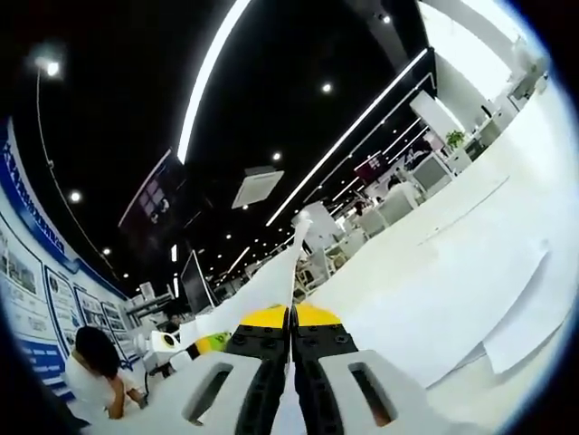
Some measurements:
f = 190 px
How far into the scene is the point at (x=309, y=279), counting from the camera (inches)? The point at (x=309, y=279) has a depth from the camera of 175.7 inches.
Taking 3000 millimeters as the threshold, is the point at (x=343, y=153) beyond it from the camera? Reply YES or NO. YES
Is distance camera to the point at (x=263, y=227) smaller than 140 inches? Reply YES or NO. NO
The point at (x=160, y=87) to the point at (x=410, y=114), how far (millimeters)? The segment joining the point at (x=160, y=87) and the point at (x=410, y=114) has a length of 6824 millimeters.
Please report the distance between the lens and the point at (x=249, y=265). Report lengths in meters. The point at (x=249, y=265) has a depth from the camera of 5.453 meters.
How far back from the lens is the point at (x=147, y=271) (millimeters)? The estimated depth of the point at (x=147, y=271) from the camera is 3983 millimeters.
